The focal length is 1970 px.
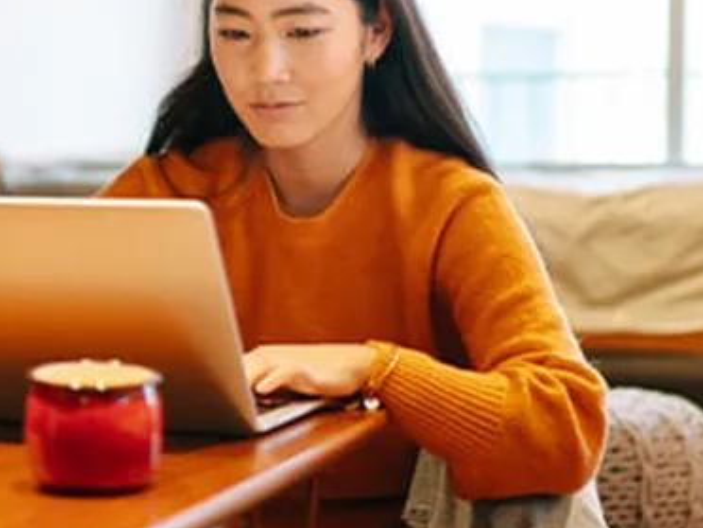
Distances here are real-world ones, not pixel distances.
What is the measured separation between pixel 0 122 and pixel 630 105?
219cm

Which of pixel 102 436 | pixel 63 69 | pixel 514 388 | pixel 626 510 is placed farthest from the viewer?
pixel 63 69

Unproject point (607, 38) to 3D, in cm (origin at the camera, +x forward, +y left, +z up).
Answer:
(627, -80, 71)

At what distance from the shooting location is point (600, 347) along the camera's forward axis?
4033mm

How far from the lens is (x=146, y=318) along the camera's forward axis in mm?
1323

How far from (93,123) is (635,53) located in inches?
68.7

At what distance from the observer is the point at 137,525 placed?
42.6 inches

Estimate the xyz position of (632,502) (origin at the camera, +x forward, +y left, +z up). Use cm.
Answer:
(295, -41, -35)

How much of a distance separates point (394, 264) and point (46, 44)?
379cm

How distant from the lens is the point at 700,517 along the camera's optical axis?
2.98 meters

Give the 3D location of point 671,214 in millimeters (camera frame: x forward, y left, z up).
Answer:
(4031, -644, 100)

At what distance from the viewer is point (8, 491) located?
119 cm

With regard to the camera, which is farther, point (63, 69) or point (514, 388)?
point (63, 69)

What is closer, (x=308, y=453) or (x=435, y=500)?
(x=308, y=453)

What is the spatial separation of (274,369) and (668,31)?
191 inches

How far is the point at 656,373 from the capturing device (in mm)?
4050

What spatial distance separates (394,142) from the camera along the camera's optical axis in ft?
5.70

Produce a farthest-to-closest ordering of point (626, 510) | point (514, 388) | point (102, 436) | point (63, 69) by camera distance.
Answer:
1. point (63, 69)
2. point (626, 510)
3. point (514, 388)
4. point (102, 436)

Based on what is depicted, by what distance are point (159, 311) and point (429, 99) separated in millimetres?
507

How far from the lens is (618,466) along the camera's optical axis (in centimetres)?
296

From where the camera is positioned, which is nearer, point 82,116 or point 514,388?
point 514,388

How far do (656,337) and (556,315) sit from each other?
2.49 metres

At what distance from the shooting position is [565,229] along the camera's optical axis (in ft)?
13.3
